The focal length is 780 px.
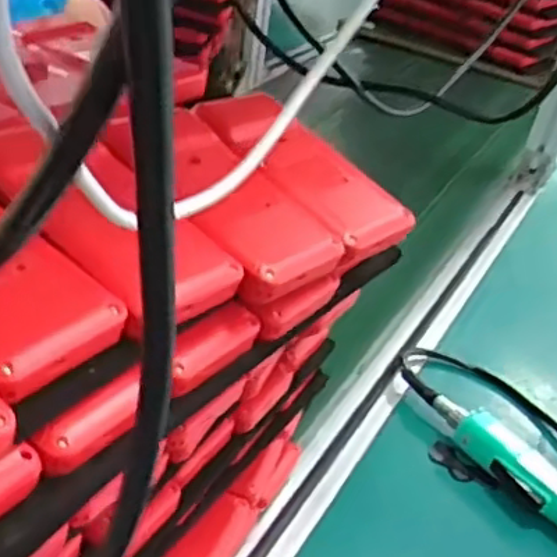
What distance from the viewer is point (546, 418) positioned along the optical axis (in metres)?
0.66

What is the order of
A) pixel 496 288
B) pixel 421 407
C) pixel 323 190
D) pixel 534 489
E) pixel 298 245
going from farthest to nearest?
pixel 496 288 > pixel 421 407 > pixel 534 489 > pixel 323 190 > pixel 298 245

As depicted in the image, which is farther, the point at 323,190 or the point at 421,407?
the point at 421,407

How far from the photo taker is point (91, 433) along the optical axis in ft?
0.90

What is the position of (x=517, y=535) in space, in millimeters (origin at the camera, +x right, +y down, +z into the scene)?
(176, 191, 565)

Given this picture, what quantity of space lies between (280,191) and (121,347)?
134 millimetres

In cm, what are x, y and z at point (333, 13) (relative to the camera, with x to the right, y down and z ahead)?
(14.4, -70.0, 221.0)

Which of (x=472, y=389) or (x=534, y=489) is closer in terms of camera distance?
(x=534, y=489)

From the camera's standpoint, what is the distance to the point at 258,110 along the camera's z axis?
0.43 meters

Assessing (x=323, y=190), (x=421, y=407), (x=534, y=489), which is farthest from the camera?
(x=421, y=407)

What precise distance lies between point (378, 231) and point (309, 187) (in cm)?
4.1

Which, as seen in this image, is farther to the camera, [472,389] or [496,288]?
[496,288]

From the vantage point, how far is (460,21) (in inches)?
55.10

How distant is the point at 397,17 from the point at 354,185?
1150 mm

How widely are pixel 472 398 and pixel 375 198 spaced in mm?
323

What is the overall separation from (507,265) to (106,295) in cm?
70.2

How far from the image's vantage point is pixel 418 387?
656 mm

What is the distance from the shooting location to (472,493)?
582mm

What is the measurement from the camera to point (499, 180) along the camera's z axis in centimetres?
115.9

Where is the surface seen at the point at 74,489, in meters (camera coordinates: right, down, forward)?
(-0.075, 0.078, 0.278)

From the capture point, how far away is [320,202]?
0.40 metres

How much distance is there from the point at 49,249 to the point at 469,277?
2.179 feet

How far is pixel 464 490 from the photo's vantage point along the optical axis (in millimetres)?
585
